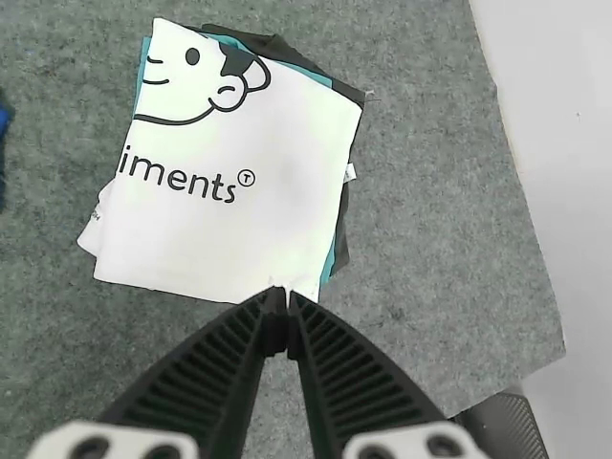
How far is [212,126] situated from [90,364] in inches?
6.77

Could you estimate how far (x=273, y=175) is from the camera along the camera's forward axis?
0.29m

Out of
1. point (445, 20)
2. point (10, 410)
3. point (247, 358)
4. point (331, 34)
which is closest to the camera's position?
point (247, 358)

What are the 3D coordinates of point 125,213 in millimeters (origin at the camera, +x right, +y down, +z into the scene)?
(-114, -10, 259)

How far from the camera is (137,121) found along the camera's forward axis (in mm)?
265

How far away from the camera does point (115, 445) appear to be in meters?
0.07

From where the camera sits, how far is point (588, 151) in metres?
0.40

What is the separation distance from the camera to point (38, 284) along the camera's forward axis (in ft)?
0.89

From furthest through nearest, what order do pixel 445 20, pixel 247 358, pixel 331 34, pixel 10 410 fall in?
pixel 445 20 → pixel 331 34 → pixel 10 410 → pixel 247 358

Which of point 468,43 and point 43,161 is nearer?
point 43,161

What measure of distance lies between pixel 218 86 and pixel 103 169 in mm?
97

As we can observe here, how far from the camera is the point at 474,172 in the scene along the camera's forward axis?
439 millimetres

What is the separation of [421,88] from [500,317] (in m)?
0.24

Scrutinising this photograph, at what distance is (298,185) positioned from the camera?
29.4cm

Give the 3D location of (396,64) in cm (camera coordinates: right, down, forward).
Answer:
(7.8, -15.9, 41.6)

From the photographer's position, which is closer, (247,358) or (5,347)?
(247,358)

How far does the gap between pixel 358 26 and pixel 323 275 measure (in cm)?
24.7

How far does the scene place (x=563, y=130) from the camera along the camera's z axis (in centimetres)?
41.6

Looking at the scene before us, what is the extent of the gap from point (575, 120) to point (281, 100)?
288 mm

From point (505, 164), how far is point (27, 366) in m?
0.45

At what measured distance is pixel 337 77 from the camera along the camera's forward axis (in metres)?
0.39

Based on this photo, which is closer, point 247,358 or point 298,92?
point 247,358

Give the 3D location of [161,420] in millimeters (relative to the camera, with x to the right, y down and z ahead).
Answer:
(-28, 35, 80)
